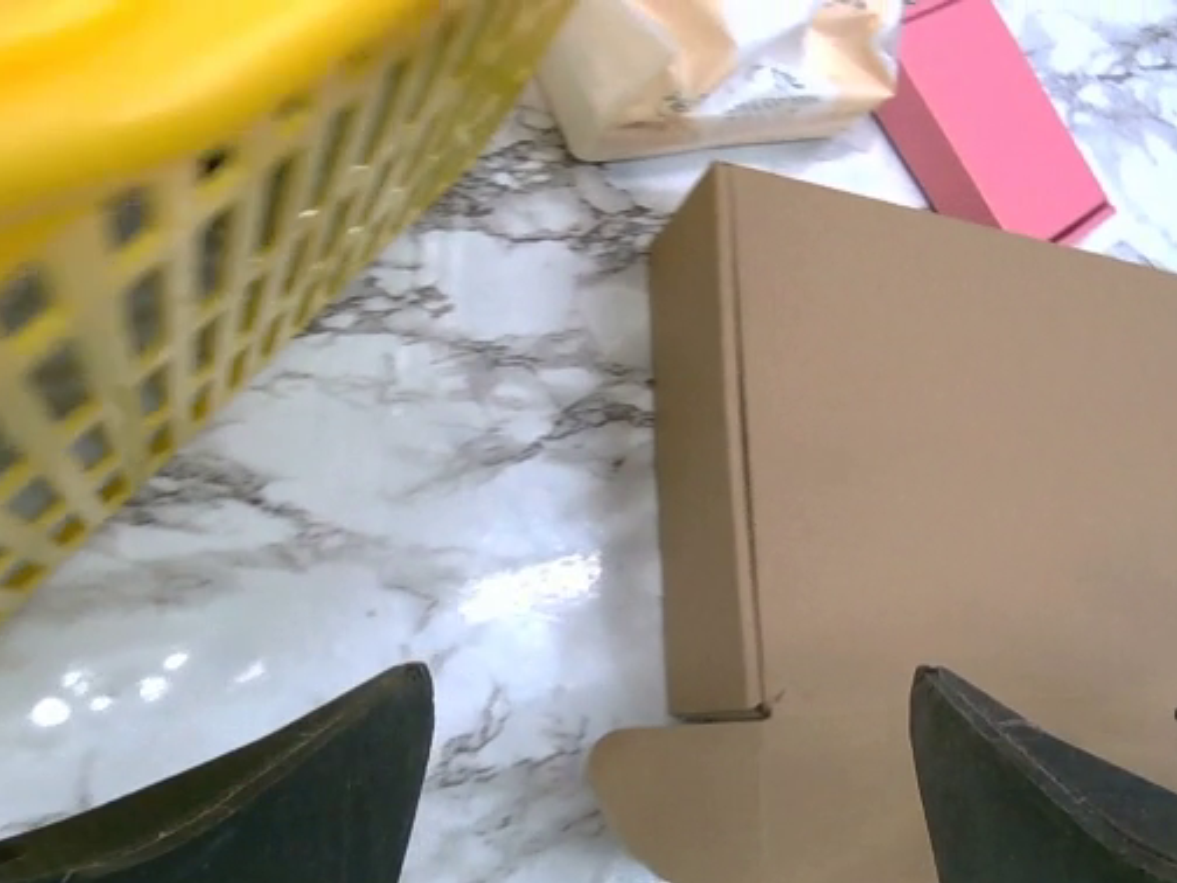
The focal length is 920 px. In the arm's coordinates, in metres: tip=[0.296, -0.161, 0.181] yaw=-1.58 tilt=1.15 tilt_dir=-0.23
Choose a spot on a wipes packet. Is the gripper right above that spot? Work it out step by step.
Wipes packet: at (641, 75)
Going straight down, the gripper lands at: (464, 736)
Error right in the image ≈ 0.035 m
Error up in the image ≈ 0.217 m
Image right, in the arm's axes = (cos(yaw), sin(yaw)) = (cos(-1.58), sin(-1.58)) = (-0.009, -1.000)
Image up, in the arm's axes = (-sin(yaw), cos(yaw)) = (1.000, -0.009)
Move = error right × image right + error up × image up = 0.035 × (-0.009, -1.000) + 0.217 × (1.000, -0.009) = (0.217, -0.037) m
New position = tip + move = (0.296, -0.161) + (0.217, -0.037) = (0.513, -0.198) m
Length of the move = √(0.217² + (-0.037)²) = 0.220 m
Lined up (within 0.02 m)? 0.220 ≥ 0.02, so no
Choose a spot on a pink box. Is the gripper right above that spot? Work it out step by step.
Pink box: at (972, 127)
Going straight down, the gripper lands at: (464, 736)
Error right in the image ≈ 0.205 m
Error up in the image ≈ 0.274 m
Image right, in the arm's axes = (cos(yaw), sin(yaw)) = (cos(-1.58), sin(-1.58)) = (-0.009, -1.000)
Image up, in the arm's axes = (-sin(yaw), cos(yaw)) = (1.000, -0.009)
Move = error right × image right + error up × image up = 0.205 × (-0.009, -1.000) + 0.274 × (1.000, -0.009) = (0.272, -0.207) m
New position = tip + move = (0.296, -0.161) + (0.272, -0.207) = (0.568, -0.368) m
Length of the move = √(0.272² + (-0.207)²) = 0.342 m
Lined up (within 0.02 m)? 0.342 ≥ 0.02, so no
